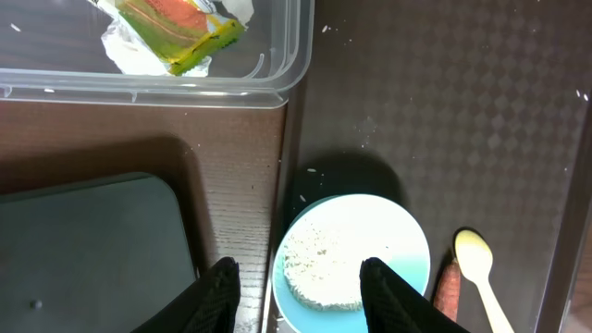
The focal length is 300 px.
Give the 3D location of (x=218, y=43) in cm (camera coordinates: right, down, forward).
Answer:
(-5.0, -7.8, 18.7)

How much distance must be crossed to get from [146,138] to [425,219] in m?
0.247

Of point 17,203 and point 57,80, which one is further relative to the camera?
point 17,203

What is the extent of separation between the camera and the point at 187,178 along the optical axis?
0.786 ft

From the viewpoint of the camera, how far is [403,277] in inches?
9.69

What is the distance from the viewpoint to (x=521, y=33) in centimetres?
26.4

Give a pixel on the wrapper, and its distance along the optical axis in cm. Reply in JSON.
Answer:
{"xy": [170, 26], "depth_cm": 18.1}

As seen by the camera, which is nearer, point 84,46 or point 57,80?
point 57,80

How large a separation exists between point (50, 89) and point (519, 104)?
38.7 centimetres

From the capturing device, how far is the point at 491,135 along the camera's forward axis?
273 millimetres

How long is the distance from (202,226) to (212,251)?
0.076ft

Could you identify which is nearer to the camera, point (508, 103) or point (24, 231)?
point (24, 231)

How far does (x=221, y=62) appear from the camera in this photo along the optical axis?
228 mm

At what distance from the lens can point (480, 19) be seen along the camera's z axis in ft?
0.841

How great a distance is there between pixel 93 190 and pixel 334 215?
0.611 feet

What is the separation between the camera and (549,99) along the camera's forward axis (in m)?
0.277

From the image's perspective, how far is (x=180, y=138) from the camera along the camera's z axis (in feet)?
0.769

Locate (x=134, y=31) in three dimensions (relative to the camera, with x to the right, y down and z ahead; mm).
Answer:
(-95, -79, 172)
